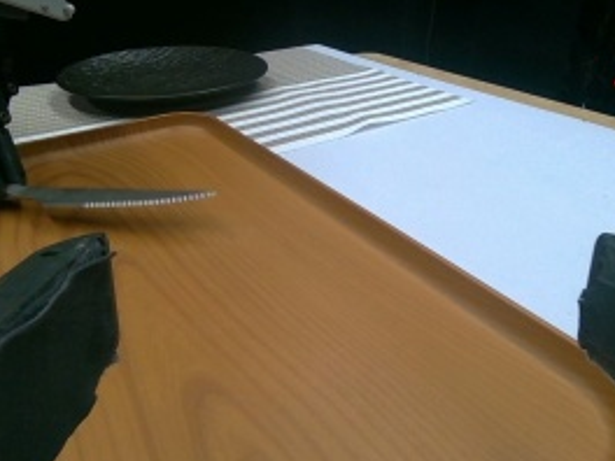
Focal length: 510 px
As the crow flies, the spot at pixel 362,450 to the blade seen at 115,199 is 0.19 meters.
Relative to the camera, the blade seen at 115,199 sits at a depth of 0.28 meters.
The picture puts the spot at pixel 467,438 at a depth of 0.17 meters.
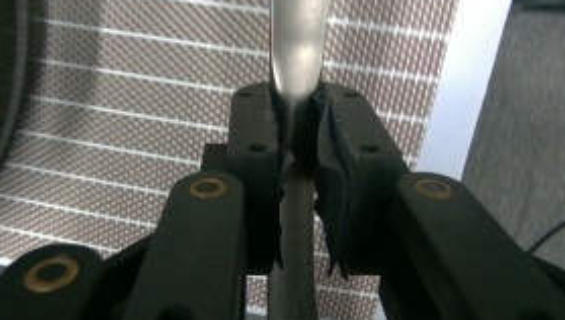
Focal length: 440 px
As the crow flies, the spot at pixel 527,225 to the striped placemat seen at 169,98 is 0.80 meters.
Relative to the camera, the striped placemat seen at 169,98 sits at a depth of 0.14 meters.
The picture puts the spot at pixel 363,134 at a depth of 0.08 meters.
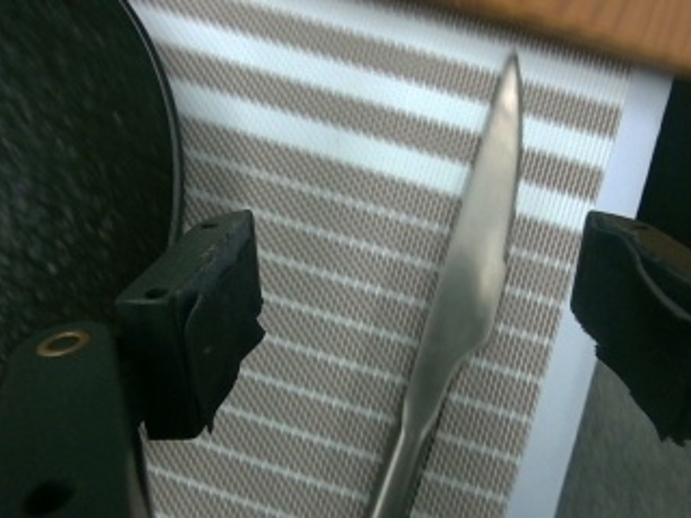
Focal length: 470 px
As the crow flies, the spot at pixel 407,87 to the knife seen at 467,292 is 0.07 meters.
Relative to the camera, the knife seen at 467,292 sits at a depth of 0.15 meters.
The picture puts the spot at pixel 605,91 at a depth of 0.15 meters.
